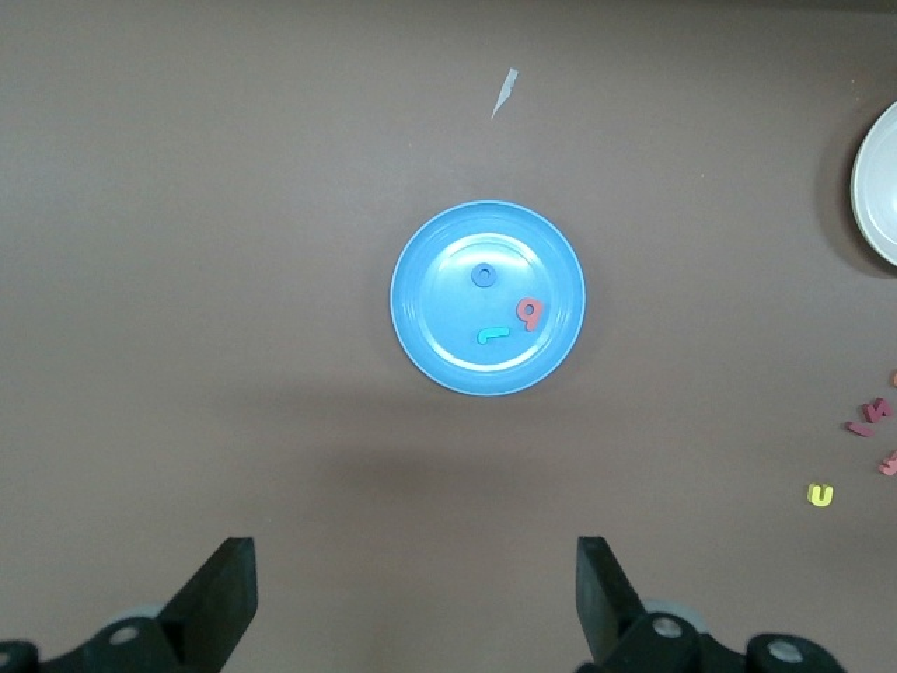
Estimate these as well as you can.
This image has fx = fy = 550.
In the end effector frame, what up/down move lines me up with the blue plate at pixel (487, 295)?
[A] 3.0 inches down [B] 3.0 inches up
Answer: [B] 3.0 inches up
How far to the side of the end effector does the blue plate lie?
[A] 1.8 inches left [B] 1.8 inches right
Answer: [B] 1.8 inches right
find the forward offset of the blue plate from the fingertips along the approach axis
[A] 16.3 inches [B] 10.7 inches
Answer: [A] 16.3 inches
